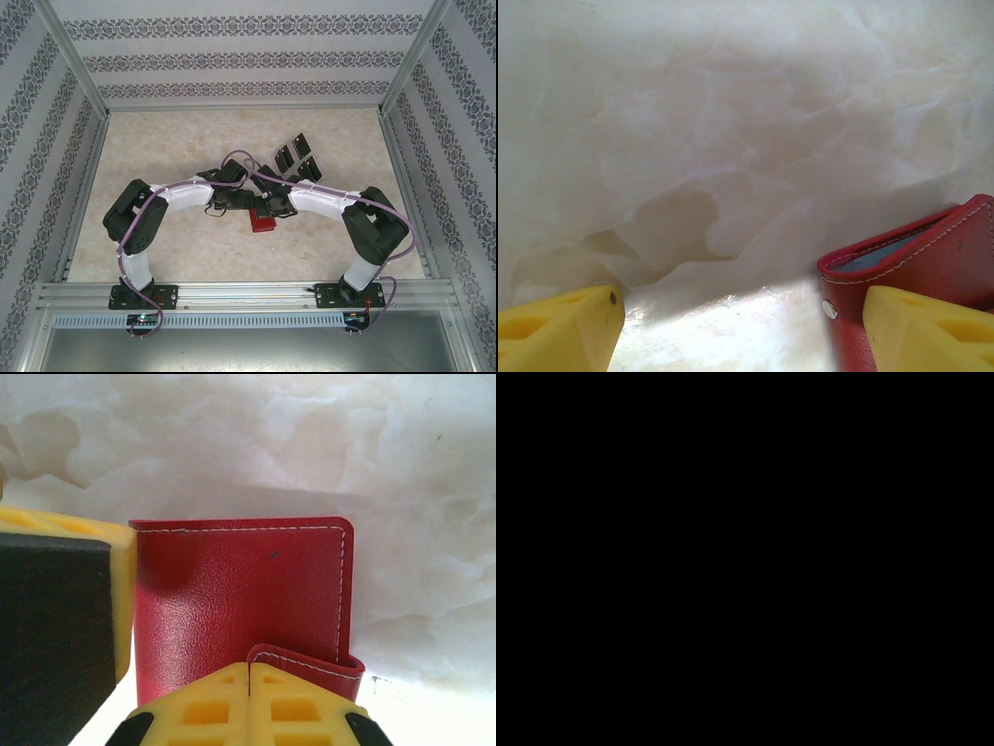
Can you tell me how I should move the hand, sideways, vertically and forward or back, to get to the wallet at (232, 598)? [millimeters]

6 left, 22 up, 12 forward

